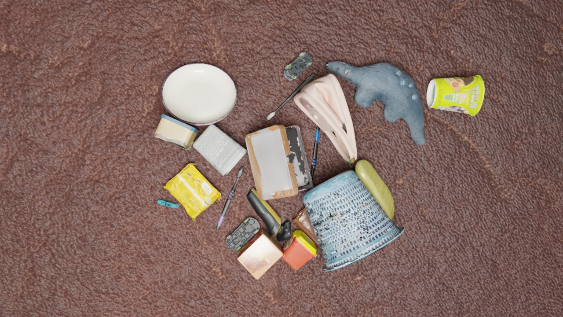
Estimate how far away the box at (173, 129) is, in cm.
100.6
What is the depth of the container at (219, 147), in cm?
106.3
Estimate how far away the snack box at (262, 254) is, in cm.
107.3
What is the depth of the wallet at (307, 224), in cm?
111.7
